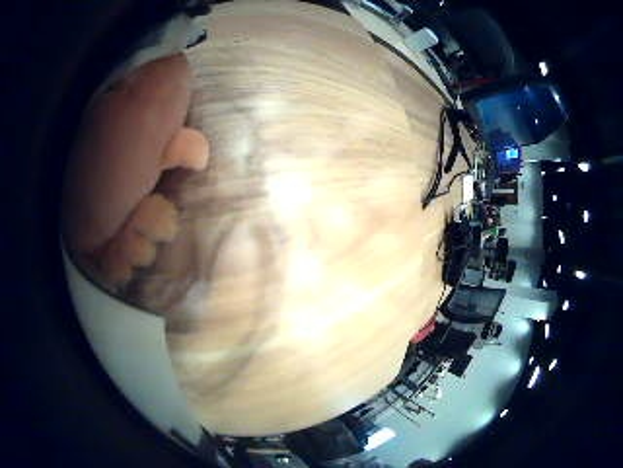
Input: Check whether pixel (279,236) lies at a greater depth than pixel (390,121).
Output: no
Input: Pixel (242,131) or pixel (357,166): which one is farther away from the camera? Tell me briefly.
Output: pixel (357,166)
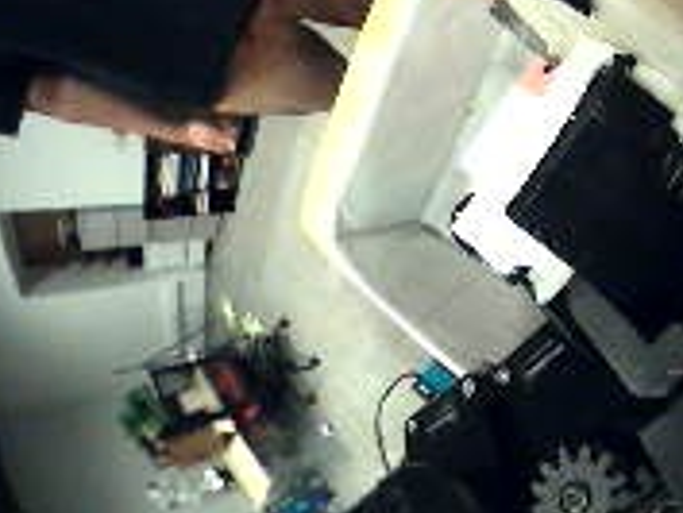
Input: Check whether pixel (175,167) lies at a greater depth than pixel (353,221).
Output: yes
Input: Pixel (144,248) or pixel (499,75): which one is farther away from the camera? Tell me briefly.
Output: pixel (144,248)
